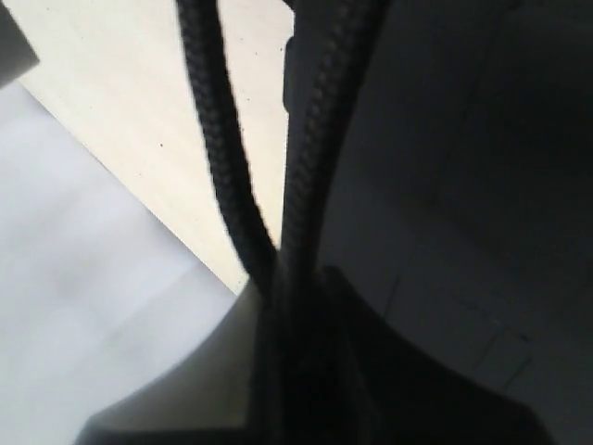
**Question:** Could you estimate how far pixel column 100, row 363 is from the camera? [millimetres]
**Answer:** It's 418 mm away.

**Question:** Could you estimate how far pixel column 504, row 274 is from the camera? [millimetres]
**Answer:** It's 150 mm away.

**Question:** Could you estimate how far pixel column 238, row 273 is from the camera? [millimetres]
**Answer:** It's 437 mm away.

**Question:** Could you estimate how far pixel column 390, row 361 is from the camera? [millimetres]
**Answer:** It's 73 mm away.

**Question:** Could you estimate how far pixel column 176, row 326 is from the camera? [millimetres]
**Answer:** It's 449 mm away.

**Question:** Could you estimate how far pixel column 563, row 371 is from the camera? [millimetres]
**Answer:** It's 157 mm away.

